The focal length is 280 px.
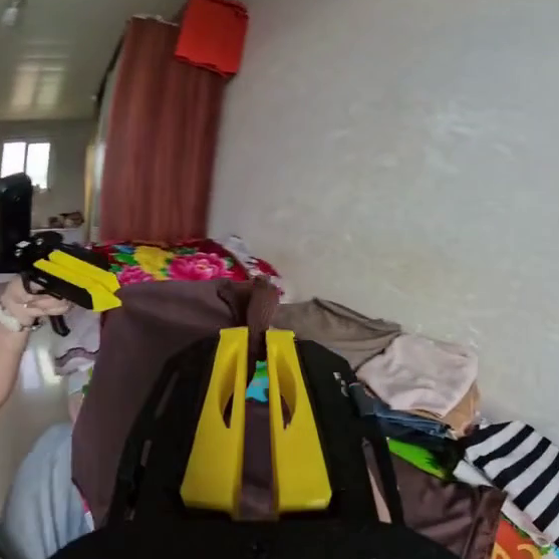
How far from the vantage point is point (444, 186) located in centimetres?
113.0

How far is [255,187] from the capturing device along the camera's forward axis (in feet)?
6.535

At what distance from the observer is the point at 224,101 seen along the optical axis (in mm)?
2213

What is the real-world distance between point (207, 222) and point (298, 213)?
0.943 meters

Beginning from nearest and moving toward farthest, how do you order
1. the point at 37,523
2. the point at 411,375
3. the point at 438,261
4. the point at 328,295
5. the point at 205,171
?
1. the point at 37,523
2. the point at 411,375
3. the point at 438,261
4. the point at 328,295
5. the point at 205,171

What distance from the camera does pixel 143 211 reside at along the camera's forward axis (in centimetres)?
193.6

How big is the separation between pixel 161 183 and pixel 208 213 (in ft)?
1.576

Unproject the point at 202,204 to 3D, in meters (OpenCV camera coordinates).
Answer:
(-0.622, -0.632, 2.271)

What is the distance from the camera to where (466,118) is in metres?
1.019

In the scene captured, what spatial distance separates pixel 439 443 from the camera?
28.57 inches

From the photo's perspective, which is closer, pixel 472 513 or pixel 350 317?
pixel 472 513

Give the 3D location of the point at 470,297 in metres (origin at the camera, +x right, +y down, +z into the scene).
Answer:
(0.811, 0.044, 1.064)

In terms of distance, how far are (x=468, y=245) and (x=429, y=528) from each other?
41.24 inches

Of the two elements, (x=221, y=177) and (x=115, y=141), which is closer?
(x=115, y=141)

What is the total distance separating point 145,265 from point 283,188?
97.0 cm

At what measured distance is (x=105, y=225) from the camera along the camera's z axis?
1.777 meters

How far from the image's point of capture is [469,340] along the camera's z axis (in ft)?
3.478

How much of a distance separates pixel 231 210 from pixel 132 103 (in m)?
1.105

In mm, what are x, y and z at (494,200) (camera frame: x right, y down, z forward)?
(874, -361, 975)

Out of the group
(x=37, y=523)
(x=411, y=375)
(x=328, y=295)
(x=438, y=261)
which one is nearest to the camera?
(x=37, y=523)

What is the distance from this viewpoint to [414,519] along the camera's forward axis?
1.577 feet

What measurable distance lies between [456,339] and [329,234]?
848 mm
